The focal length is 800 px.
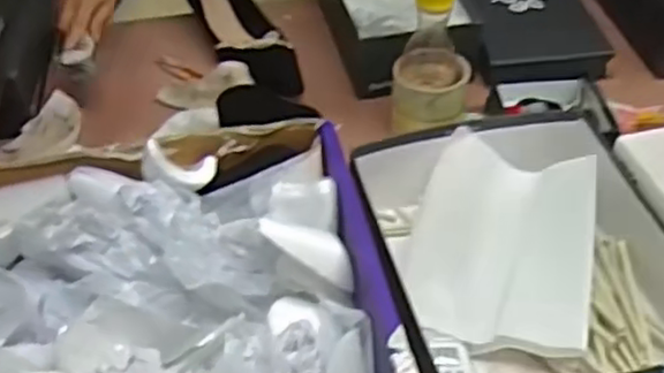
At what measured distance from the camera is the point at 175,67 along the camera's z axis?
110.3 cm

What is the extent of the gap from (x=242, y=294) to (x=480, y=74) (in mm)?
487

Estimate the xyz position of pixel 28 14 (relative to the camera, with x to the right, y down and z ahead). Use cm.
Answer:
(-38.7, -22.0, 101.1)

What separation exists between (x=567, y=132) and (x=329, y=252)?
323mm

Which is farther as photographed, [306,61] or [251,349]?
[306,61]

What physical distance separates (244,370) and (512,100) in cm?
50.2

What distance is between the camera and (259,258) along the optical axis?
70.4cm

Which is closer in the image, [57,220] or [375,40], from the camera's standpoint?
[57,220]

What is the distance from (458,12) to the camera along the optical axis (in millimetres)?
1021

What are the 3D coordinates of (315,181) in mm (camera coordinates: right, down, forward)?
(-15, -4, 702)

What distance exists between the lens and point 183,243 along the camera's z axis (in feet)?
2.202

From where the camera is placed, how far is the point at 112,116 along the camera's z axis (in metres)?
1.093

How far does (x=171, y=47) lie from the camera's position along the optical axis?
3.667ft

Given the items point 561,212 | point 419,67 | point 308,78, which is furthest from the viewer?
point 308,78

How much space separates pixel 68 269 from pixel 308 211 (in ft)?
0.706

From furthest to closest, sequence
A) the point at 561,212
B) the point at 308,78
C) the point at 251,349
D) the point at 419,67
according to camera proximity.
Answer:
1. the point at 308,78
2. the point at 419,67
3. the point at 561,212
4. the point at 251,349

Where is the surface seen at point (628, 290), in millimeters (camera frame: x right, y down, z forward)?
(278, 98, 757)

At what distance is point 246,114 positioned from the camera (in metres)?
0.915

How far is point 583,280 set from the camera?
73.6cm

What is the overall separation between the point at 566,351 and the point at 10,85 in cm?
67.8

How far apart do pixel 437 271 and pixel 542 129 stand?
195 millimetres

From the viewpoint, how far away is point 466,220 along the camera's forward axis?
806mm

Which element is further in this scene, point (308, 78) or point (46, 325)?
point (308, 78)
